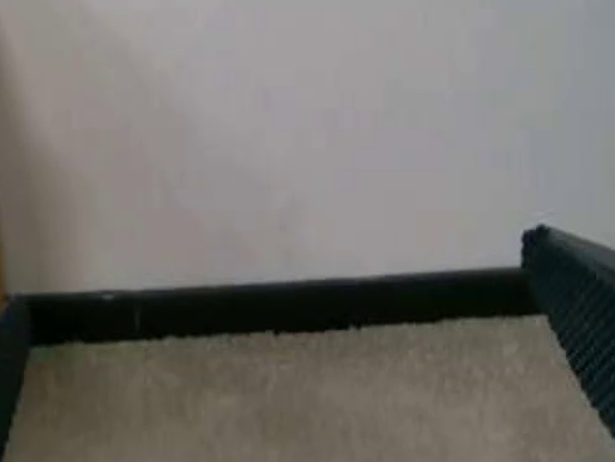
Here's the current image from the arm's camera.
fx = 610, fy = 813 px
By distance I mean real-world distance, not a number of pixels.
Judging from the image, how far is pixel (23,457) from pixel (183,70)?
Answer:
359 mm
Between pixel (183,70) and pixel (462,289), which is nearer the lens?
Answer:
pixel (183,70)
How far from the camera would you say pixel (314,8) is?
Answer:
628 mm
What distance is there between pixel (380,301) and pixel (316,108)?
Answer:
204 mm
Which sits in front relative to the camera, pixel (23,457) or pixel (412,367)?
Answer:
pixel (23,457)
